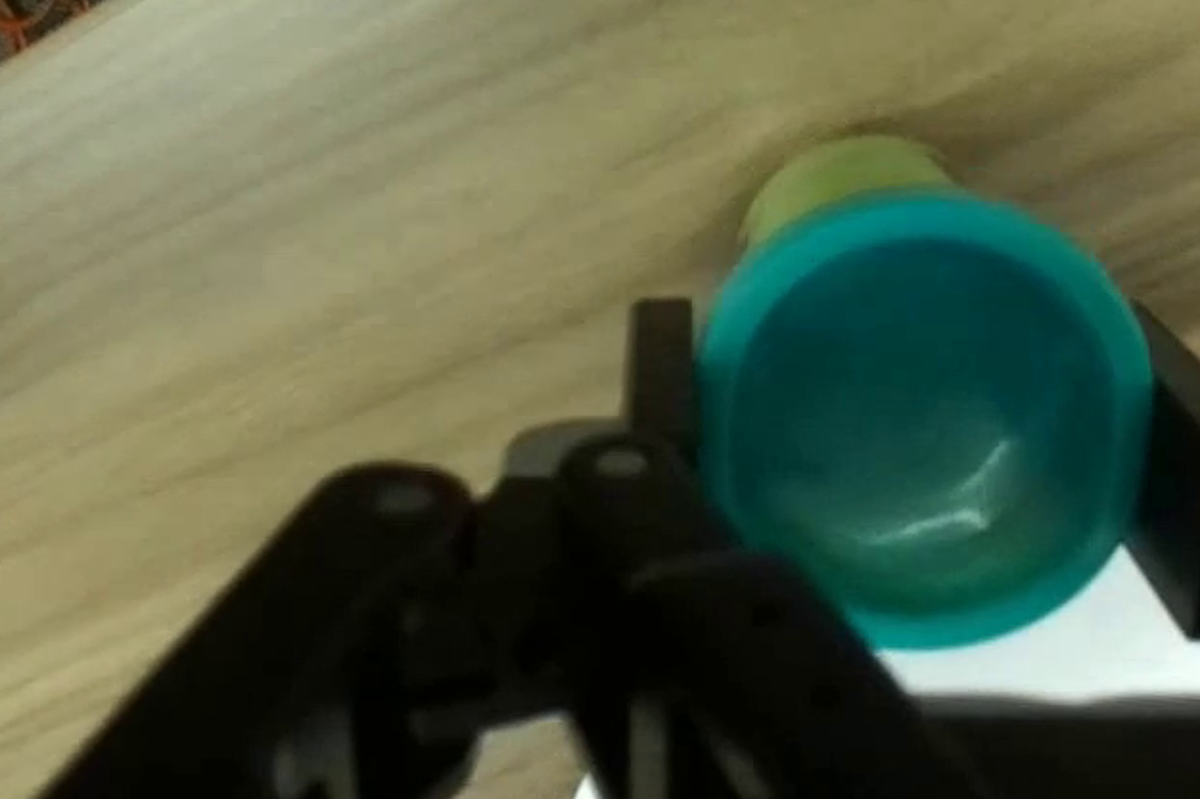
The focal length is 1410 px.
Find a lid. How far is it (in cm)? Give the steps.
Position in the image: (928, 437)
Opposite edges: (742, 251), (1110, 558)
Span in pixels = sqrt((1110 - 742)^2 + (558 - 251)^2) = 479 px
Real span ≈ 5.1 cm
Distance = focal length * real span / span in pixels = 1410 * 5.1 / 479 = 15.0 cm
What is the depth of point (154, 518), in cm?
23.3
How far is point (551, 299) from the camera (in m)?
0.217
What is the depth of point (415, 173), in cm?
21.1
